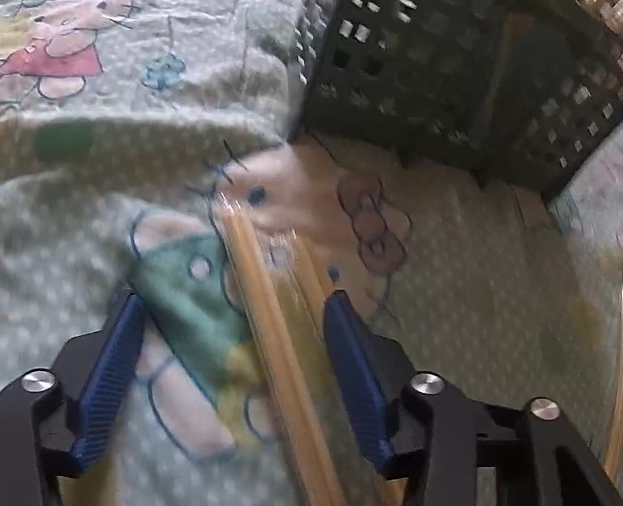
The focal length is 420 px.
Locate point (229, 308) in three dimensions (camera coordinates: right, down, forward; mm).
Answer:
(-24, 17, 125)

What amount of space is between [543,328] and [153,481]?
0.548 feet

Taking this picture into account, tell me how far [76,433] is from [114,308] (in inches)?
1.74

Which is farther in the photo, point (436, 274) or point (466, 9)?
point (436, 274)

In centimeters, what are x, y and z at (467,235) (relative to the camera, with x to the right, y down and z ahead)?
(7.0, -0.6, 18.0)

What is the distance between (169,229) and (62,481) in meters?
0.084

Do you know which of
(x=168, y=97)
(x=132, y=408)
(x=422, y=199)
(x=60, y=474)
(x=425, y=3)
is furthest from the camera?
(x=422, y=199)

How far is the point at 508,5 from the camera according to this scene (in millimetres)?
126

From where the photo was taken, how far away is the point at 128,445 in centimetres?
9.5

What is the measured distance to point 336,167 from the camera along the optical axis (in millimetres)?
171

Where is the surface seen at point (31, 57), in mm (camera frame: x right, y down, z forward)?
(-123, -86, 143)

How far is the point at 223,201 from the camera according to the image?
0.143m

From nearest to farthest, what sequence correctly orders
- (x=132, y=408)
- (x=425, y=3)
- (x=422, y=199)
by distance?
(x=132, y=408) → (x=425, y=3) → (x=422, y=199)

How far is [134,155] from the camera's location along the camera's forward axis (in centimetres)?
13.5

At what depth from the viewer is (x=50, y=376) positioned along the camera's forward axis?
0.071m

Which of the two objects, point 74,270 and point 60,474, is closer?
point 60,474

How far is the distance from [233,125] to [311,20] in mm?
60

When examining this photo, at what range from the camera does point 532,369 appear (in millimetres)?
157

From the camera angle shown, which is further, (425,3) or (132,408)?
(425,3)

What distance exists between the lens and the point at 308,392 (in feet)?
0.396

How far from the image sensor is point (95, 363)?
8.2 cm

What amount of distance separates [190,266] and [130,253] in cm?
1.9

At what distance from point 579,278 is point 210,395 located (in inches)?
7.95
